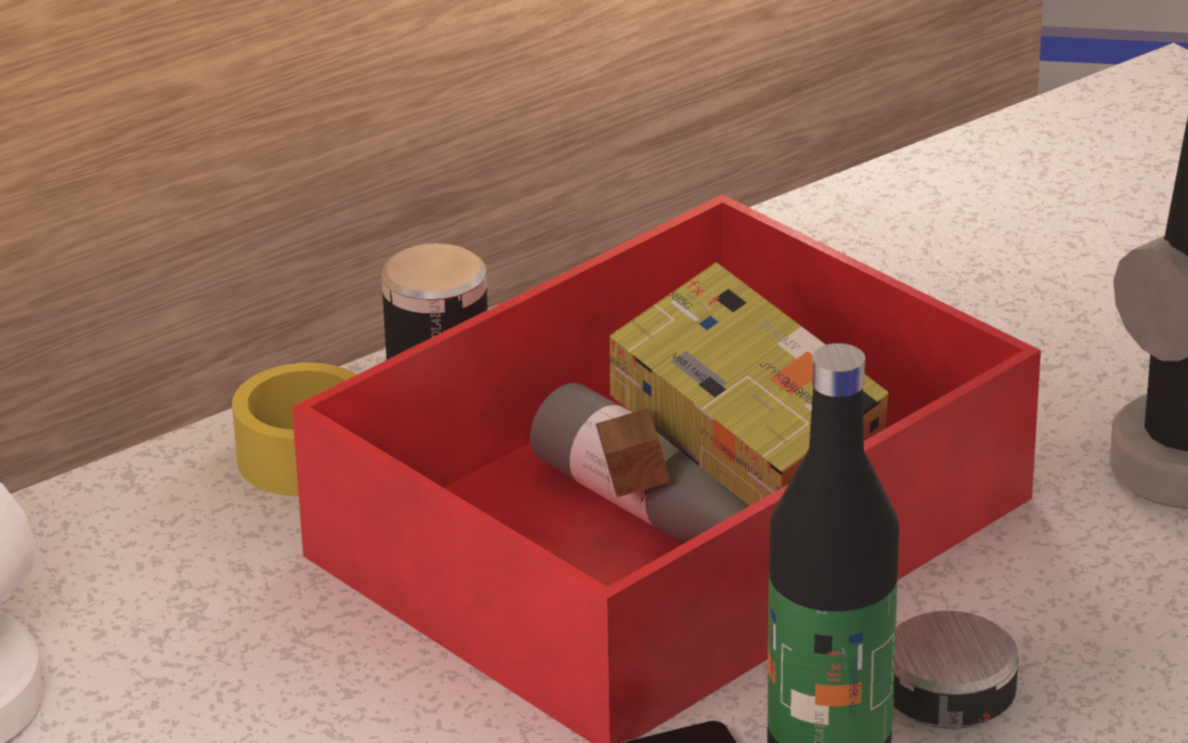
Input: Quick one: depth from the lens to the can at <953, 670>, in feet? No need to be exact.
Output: 7 feet.
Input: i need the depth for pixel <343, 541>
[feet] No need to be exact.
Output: 8 feet.
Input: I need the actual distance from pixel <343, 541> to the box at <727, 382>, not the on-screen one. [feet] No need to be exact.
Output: 1 foot.
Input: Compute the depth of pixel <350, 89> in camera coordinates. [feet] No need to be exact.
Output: 9 feet.
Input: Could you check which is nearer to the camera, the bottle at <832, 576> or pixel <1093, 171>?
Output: The bottle at <832, 576>.
